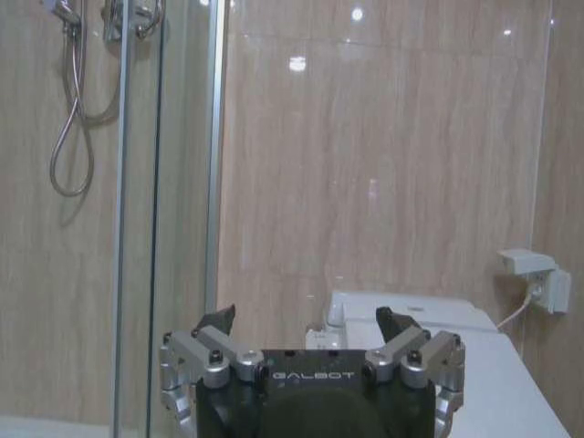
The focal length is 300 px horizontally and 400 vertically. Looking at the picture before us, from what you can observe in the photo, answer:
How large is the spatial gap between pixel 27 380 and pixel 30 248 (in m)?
0.333

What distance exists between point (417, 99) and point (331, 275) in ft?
1.766

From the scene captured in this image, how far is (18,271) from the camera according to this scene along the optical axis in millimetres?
1005

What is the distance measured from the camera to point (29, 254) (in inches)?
39.63

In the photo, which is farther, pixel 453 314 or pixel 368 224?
pixel 368 224

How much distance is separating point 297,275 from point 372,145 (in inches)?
16.48

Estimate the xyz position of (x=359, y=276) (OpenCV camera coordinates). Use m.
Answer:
(0.224, 0.138, 1.002)

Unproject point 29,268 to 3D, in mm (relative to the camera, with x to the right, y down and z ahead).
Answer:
(-897, 121, 1006)

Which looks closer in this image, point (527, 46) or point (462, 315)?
point (462, 315)

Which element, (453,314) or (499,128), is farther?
(499,128)

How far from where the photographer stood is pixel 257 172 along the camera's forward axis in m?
1.006

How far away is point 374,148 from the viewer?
1009 millimetres

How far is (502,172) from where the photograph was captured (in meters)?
0.991

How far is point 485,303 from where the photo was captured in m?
0.978

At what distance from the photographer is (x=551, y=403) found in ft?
3.040

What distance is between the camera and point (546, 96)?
3.268 feet

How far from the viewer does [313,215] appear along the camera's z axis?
3.293ft

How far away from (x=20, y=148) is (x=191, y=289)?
719 mm

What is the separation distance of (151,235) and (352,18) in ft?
2.750

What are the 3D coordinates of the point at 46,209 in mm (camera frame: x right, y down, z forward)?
(-844, -31, 1008)

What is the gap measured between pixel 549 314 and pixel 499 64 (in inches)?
25.22
